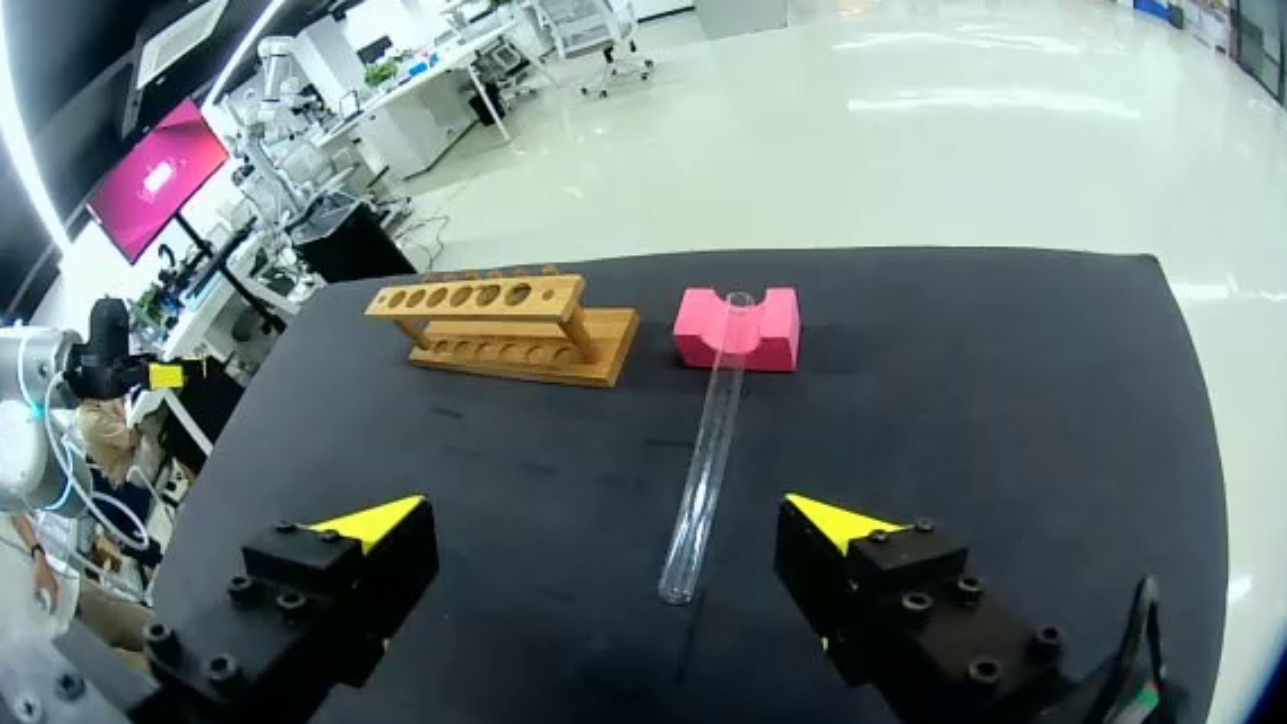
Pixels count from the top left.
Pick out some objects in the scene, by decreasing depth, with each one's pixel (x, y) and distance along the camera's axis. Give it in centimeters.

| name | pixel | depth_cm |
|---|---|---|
| green potted plant | [383, 71] | 352.4 |
| white desk | [410, 125] | 338.9 |
| wooden test tube rack | [537, 329] | 41.2 |
| pink block | [770, 342] | 29.1 |
| clear glass test tube | [693, 523] | 26.4 |

